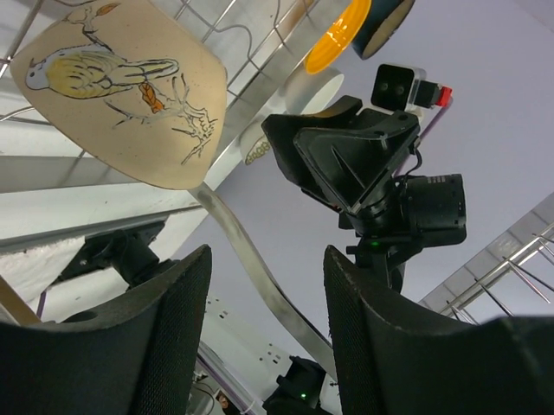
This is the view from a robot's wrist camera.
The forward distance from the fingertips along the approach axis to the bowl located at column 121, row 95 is 2.1 inches.
